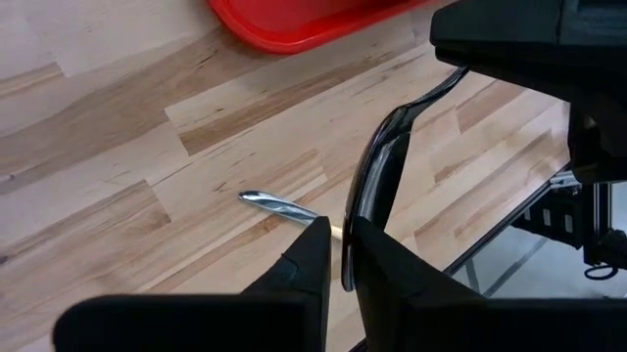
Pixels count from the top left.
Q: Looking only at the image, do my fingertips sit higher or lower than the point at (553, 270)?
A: Higher
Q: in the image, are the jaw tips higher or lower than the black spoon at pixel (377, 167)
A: Lower
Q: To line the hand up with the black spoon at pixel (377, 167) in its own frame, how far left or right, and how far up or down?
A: 0.012 metres right, 0.020 metres up
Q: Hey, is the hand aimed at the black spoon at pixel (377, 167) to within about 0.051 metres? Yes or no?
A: Yes
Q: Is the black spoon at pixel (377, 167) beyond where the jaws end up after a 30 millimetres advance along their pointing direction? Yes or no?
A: No
